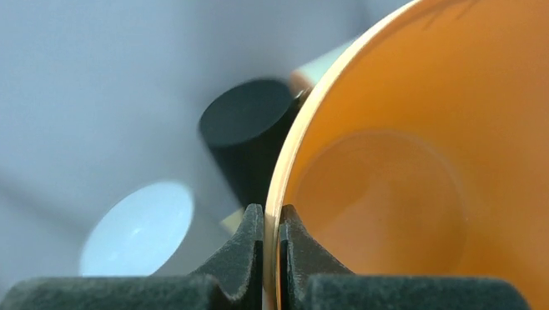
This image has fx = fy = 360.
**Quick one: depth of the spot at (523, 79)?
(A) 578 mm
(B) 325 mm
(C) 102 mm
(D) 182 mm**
(D)

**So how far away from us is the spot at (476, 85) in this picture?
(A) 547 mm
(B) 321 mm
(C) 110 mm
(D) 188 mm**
(D)

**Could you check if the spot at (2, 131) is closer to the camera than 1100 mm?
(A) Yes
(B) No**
(A)

